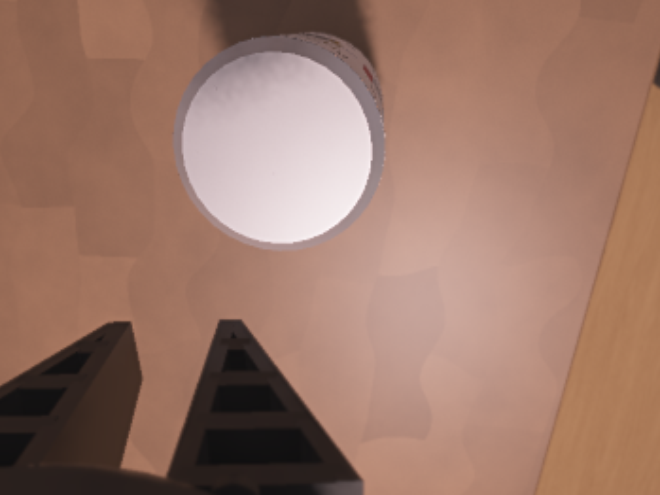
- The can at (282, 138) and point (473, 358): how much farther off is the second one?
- ~15.3 centimeters.
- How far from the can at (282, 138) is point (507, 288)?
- ~18.3 centimeters.
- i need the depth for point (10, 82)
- ~32.0 centimeters.
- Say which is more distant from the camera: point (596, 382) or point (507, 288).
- Point (596, 382).
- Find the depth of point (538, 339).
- ~34.4 centimeters.
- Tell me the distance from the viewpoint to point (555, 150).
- ~31.2 centimeters.
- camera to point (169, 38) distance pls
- ~30.9 centimeters.
